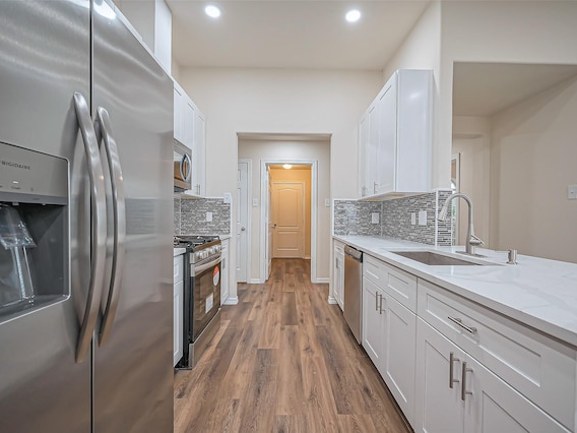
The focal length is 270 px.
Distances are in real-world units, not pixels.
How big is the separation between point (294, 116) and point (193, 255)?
2.30 metres

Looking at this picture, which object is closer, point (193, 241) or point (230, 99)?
point (193, 241)

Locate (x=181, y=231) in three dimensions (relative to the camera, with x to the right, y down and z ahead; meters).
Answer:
(-1.40, 0.19, 3.58)

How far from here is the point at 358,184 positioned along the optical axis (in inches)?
141

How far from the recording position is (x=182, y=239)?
2.50m

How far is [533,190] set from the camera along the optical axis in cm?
292

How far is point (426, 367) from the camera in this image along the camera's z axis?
1.23 meters

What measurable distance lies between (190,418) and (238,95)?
3.38 metres

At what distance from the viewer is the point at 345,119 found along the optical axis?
3.57 meters

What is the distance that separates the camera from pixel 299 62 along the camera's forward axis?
3.38 metres

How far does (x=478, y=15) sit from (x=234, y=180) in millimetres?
2880

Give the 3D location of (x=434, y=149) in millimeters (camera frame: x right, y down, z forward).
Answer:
(1231, -562, 2272)

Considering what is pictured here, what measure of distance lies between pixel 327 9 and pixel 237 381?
10.5ft

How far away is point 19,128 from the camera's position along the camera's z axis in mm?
522

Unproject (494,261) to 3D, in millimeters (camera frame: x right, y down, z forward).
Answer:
(1161, 255, 1512)

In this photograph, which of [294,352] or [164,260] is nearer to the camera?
[164,260]

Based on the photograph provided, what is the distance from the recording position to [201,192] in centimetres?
335

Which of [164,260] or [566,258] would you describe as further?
[566,258]

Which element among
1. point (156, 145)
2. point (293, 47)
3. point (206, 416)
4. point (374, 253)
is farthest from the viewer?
point (293, 47)

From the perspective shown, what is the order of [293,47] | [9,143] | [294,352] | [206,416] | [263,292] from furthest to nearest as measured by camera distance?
[263,292] → [293,47] → [294,352] → [206,416] → [9,143]

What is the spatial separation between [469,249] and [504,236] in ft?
7.18

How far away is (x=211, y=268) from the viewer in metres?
2.56

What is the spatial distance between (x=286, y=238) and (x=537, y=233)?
563 centimetres
